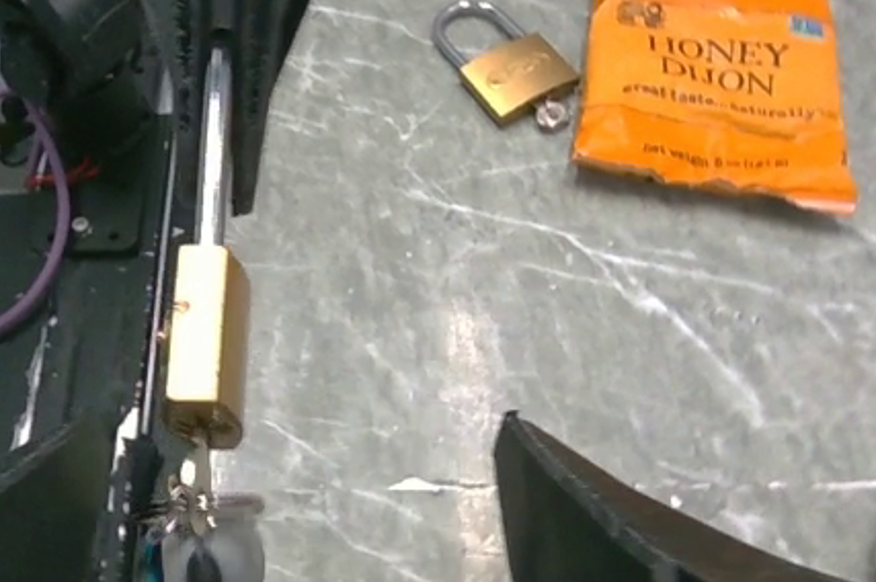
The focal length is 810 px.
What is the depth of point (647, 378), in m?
0.463
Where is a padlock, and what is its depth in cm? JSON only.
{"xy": [518, 76], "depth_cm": 55.0}
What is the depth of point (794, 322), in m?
0.474
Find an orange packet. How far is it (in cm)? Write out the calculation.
Location: (712, 89)
Edge pixels: (590, 34), (835, 55)
Apparent size = sqrt((835 - 590)^2 + (55 - 34)^2) = 246 px
Actual size: about 16.0 cm
Distance from the camera = focal length * actual size / apparent size = 810 * 16.0 / 246 = 52.7 cm
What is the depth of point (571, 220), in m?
0.512
